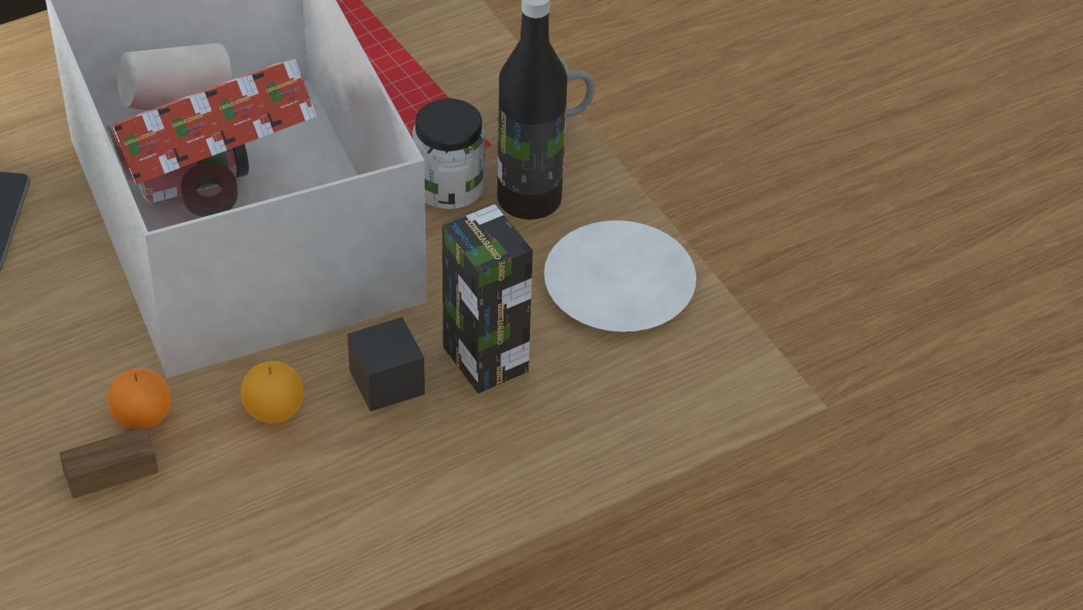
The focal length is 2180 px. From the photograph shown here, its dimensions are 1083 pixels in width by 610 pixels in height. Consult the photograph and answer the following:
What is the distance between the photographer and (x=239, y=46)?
2595mm

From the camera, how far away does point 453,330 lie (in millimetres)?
2342

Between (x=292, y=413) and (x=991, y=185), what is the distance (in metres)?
1.625

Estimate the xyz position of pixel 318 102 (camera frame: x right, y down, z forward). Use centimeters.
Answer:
(-27.1, -24.6, 265.1)

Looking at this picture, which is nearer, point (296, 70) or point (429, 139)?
point (296, 70)

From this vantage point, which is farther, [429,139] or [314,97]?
[314,97]

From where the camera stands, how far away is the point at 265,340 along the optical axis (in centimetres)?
237.4

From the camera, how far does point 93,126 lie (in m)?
2.349

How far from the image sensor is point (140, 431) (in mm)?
2261

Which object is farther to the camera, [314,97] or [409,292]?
[314,97]

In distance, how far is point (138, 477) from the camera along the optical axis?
7.411 ft

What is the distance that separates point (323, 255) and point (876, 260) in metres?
1.342

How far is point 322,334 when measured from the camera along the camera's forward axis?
240.2 centimetres

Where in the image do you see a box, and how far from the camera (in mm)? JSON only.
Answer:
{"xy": [211, 121], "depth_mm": 2289}

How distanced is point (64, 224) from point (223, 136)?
313 millimetres

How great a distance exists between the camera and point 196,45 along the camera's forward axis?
8.146 ft

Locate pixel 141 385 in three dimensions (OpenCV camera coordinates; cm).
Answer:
(-41.7, 8.3, 226.9)

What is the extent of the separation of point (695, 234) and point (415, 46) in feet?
2.796

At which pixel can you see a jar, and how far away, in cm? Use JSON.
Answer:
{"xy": [451, 152], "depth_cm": 246.9}
